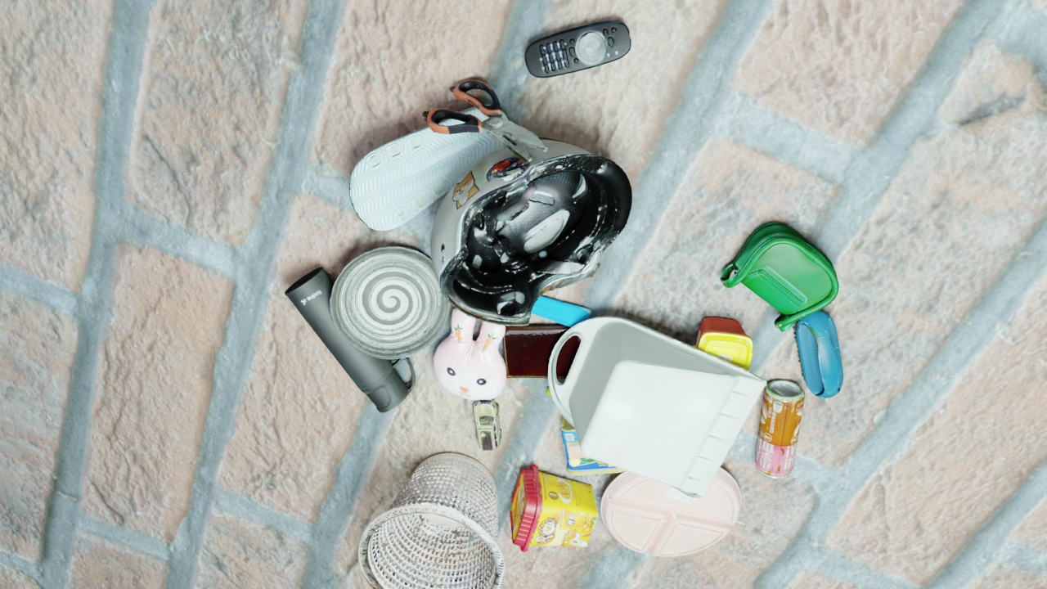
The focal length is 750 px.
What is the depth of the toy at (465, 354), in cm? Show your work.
Opposite edges: (468, 314), (469, 400)
True span parallel to the image plane ≈ 13.1 cm
Apparent span = sqrt((469 - 468)^2 + (400 - 314)^2) = 86 px
Depth = focal length * true span / apparent span = 750 * 13.1 / 86 = 114.2 cm
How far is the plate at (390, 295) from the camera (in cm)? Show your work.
Opposite edges: (330, 302), (450, 302)
True span parallel to the image plane ≈ 18.1 cm
Apparent span = 450 - 330 = 120 px
Depth = focal length * true span / apparent span = 750 * 18.1 / 120 = 113.1 cm
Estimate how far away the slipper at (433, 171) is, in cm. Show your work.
Opposite edges: (367, 227), (485, 133)
True span parallel to the image plane ≈ 20.6 cm
Apparent span = sqrt((485 - 367)^2 + (227 - 133)^2) = 151 px
Depth = focal length * true span / apparent span = 750 * 20.6 / 151 = 102.3 cm
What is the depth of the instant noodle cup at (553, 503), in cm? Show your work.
Opposite edges: (510, 513), (598, 513)
True span parallel to the image plane ≈ 14.5 cm
Apparent span = 598 - 510 = 88 px
Depth = focal length * true span / apparent span = 750 * 14.5 / 88 = 123.6 cm
